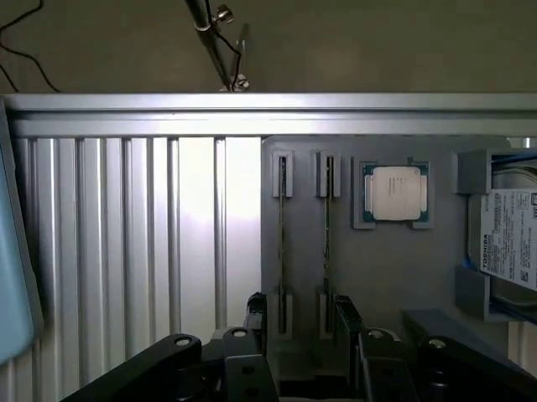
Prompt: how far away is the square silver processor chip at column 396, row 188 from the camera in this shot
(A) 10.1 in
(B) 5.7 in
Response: (A) 10.1 in

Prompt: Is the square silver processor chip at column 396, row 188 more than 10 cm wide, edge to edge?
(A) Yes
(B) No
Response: (B) No

